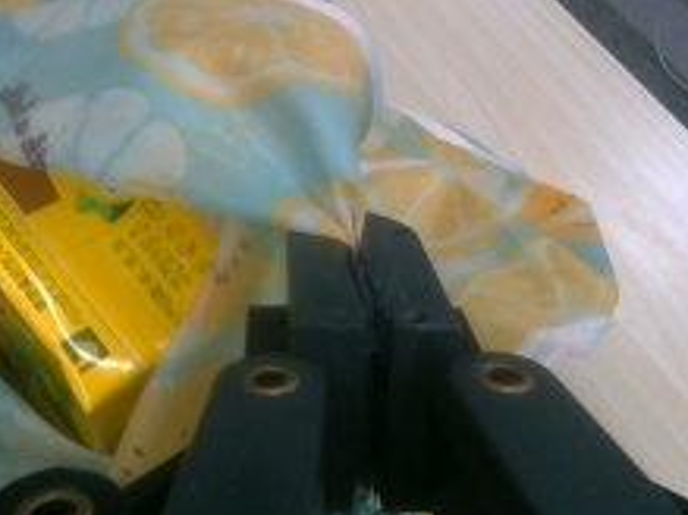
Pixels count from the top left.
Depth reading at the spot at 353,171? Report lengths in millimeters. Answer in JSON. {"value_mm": 112}
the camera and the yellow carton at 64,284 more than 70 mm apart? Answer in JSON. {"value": true}
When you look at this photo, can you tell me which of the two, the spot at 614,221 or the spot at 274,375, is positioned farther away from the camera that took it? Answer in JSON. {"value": "spot at 614,221"}
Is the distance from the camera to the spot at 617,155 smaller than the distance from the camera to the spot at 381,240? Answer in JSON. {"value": false}
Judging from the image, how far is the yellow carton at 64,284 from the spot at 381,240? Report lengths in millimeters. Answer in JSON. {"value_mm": 59}
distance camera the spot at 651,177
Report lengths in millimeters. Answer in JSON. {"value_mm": 335}
